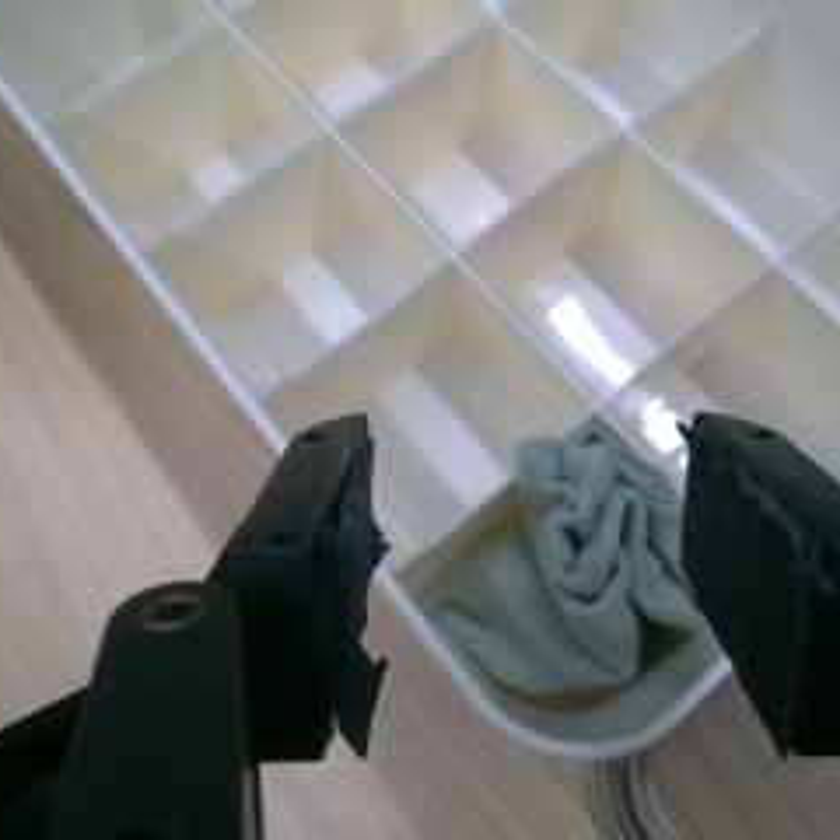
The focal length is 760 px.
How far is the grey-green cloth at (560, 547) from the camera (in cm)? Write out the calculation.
True span ≈ 5.8 cm
Opposite edges: (541, 440), (587, 692)
Span in pixels = √((587 - 541)² + (692 - 440)²) = 256 px
Depth = focal length × true span / span in pixels = 760 × 5.8 / 256 = 17.2 cm
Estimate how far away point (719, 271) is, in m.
0.225
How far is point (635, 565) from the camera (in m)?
0.170
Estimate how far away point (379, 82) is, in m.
0.286
